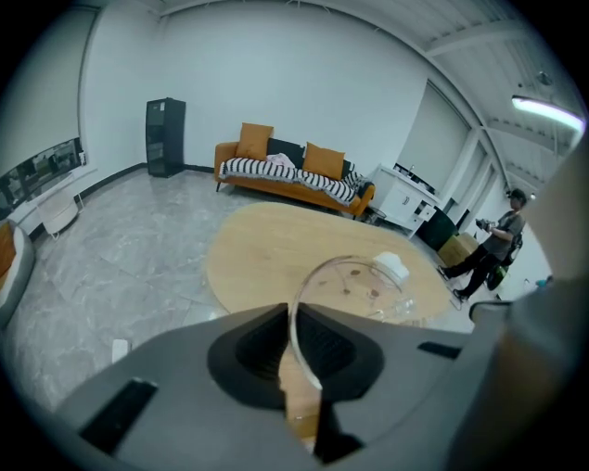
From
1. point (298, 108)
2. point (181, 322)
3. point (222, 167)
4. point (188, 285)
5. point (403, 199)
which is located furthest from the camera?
point (403, 199)

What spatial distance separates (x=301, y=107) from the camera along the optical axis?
4.488 ft

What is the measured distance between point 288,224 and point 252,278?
247 millimetres

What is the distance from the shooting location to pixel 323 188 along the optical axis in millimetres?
1367

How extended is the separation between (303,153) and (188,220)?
1521mm

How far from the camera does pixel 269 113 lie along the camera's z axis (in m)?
1.410

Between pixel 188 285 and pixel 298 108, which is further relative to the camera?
pixel 298 108

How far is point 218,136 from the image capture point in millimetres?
1541

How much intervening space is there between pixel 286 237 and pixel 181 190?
1.630 meters

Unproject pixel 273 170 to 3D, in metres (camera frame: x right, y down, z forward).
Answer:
(-0.212, -0.654, 1.319)

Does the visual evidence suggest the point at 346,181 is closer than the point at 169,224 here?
No

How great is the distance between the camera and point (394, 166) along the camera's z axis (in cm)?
189.5

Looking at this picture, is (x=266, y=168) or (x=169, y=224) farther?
(x=266, y=168)

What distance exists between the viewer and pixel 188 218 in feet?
3.331

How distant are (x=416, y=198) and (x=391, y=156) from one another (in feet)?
2.376

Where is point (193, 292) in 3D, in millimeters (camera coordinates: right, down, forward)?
(-525, 297, 606)

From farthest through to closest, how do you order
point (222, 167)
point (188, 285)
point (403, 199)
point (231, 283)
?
1. point (403, 199)
2. point (222, 167)
3. point (188, 285)
4. point (231, 283)

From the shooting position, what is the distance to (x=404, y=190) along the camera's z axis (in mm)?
1526

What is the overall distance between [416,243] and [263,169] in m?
2.667

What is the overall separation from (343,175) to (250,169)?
1.238 m

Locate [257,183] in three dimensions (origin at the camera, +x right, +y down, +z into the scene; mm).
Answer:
(-370, -526, 1333)

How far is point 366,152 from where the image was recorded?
1.694m

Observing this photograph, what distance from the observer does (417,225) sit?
186.6cm
